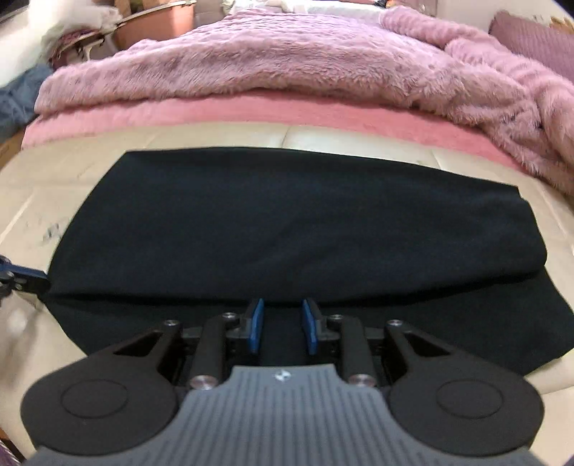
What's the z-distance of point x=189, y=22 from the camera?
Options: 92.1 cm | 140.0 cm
140.0 cm

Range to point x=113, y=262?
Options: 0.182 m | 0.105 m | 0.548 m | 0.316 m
0.182 m

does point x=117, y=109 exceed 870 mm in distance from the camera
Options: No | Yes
No

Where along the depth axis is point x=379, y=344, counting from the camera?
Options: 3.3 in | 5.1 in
3.3 in

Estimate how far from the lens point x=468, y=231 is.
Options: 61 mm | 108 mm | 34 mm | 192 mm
192 mm

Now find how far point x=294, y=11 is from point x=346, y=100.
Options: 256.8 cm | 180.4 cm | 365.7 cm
180.4 cm

